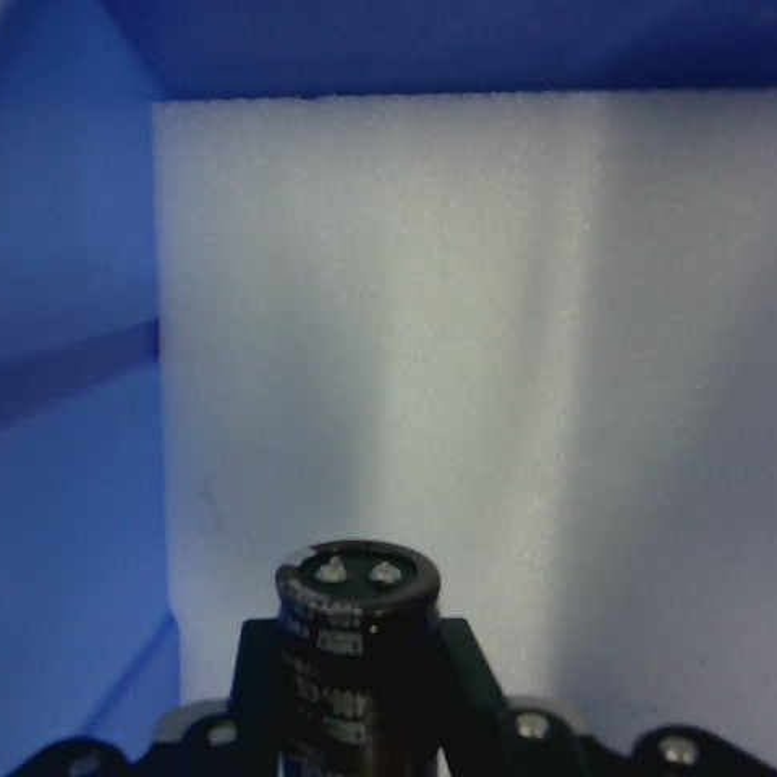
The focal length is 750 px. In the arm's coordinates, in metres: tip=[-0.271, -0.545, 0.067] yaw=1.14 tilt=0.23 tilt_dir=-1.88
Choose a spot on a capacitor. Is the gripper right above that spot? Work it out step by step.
Capacitor: at (356, 598)
Going straight down, the gripper lands at: (355, 665)
Offset right in the image ≈ 0.003 m
Offset up in the image ≈ 0.024 m
Image right, in the arm's axes = (cos(yaw), sin(yaw)) = (cos(1.14), sin(1.14)) = (0.418, 0.909)
Image up, in the arm's axes = (-sin(yaw), cos(yaw)) = (-0.909, 0.418)
Move = offset right × image right + offset up × image up = 0.003 × (0.418, 0.909) + 0.024 × (-0.909, 0.418) = (-0.021, 0.013) m
New position = tip + move = (-0.271, -0.545) + (-0.021, 0.013) = (-0.292, -0.532) m
Length of the move = √((-0.021)² + 0.013²) = 0.025 m
Lined up (within 0.02 m)? 0.025 ≥ 0.02, so no
